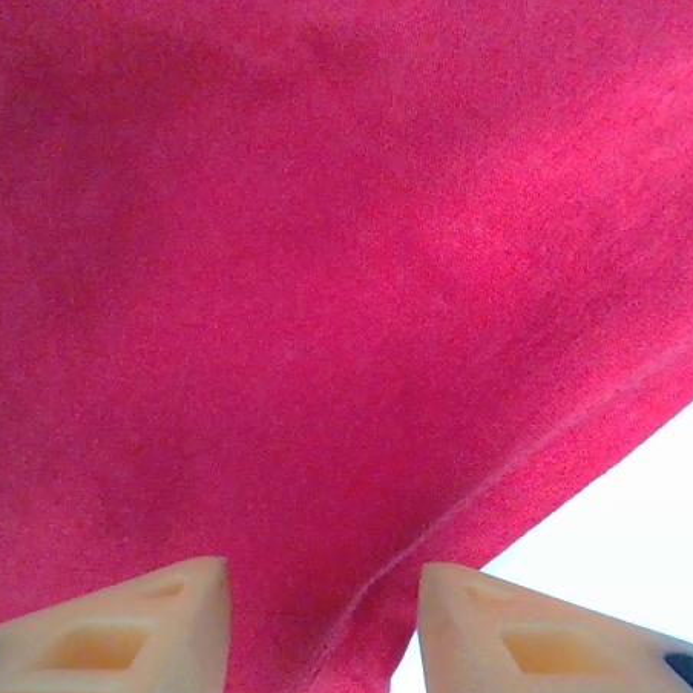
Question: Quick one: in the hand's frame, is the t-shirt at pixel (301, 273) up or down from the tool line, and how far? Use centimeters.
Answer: up by 4.0 cm

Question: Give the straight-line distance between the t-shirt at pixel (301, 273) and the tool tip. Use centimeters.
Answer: 5.3 cm

